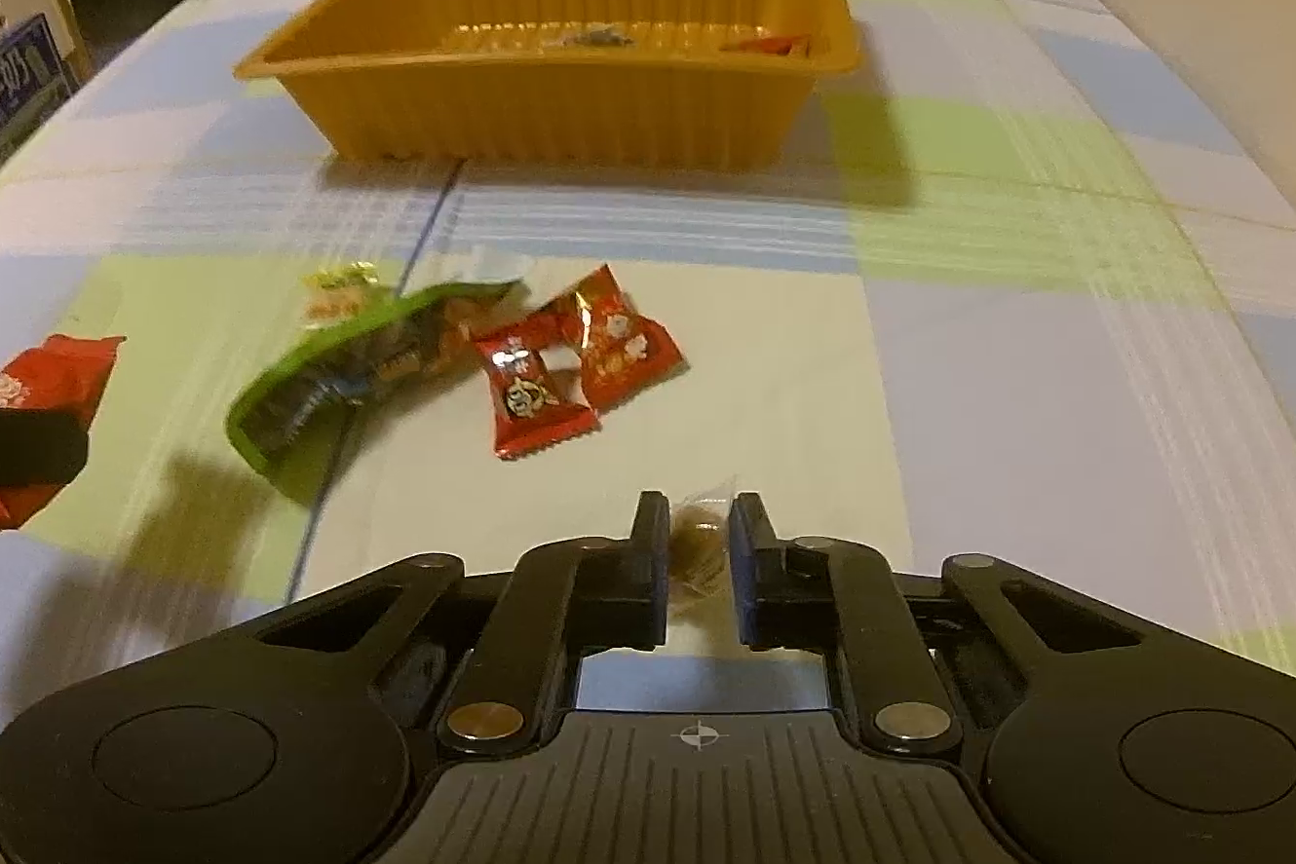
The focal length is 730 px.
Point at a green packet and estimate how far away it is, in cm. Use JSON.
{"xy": [350, 362], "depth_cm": 20.0}
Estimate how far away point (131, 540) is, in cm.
17.5
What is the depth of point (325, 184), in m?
0.306
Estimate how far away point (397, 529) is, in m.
0.189
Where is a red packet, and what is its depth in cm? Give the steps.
Location: (534, 416)
Edge pixels: (502, 328), (550, 444)
Apparent span = √((550 - 502)² + (444 - 328)²) = 126 px
Real span ≈ 3.8 cm
Distance from the camera = focal length · real span / apparent span = 730 · 3.8 / 126 = 22.0 cm
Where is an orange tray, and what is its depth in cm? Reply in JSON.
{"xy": [383, 91], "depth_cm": 27.6}
